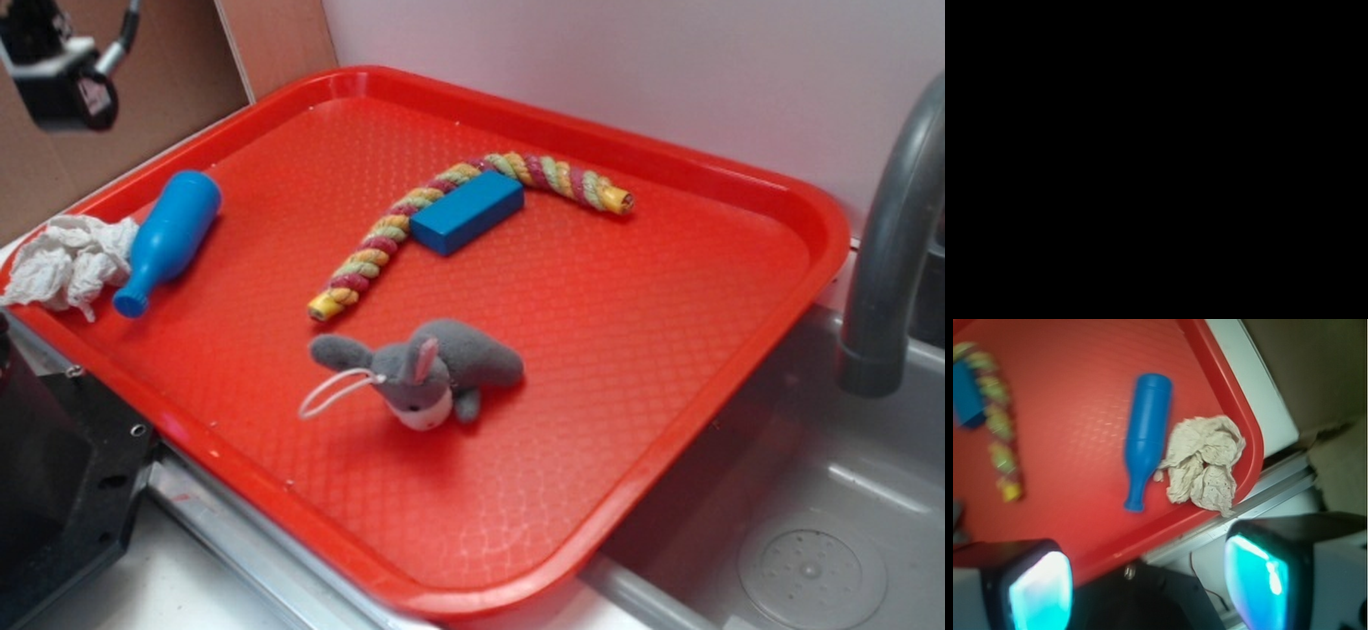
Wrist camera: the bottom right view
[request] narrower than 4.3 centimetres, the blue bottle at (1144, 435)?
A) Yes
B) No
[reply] A
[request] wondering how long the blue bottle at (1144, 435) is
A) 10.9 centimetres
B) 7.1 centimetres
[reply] A
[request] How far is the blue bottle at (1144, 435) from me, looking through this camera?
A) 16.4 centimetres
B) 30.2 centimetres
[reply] A
